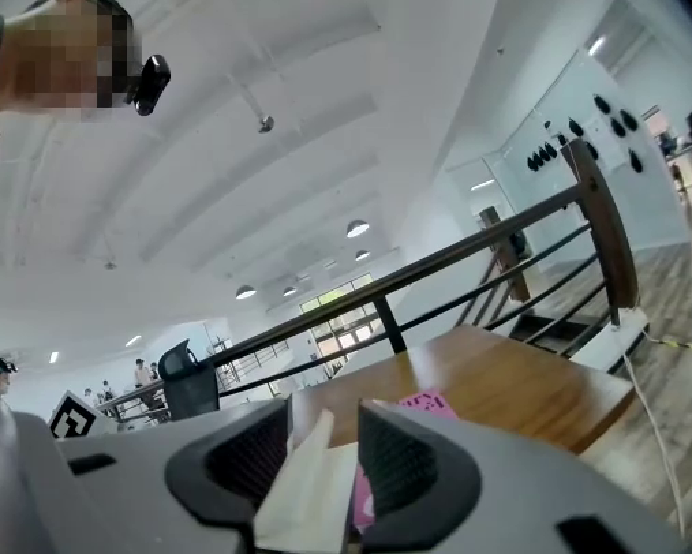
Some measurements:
Work out how far the point at (380,113) is from the camera's viewpoint. 3.1 m
Which would the camera see as farther away: the point at (187,186) or the point at (318,224)? the point at (318,224)
Tell me the distance from the viewpoint to the point at (138,220). 2.5 m
Estimate depth: the point at (472,336). 0.6 m
Find the distance between the point at (318,224) and the point at (228,160). 3.1 m
Estimate the distance between the camera and the point at (217,134). 2.2 m
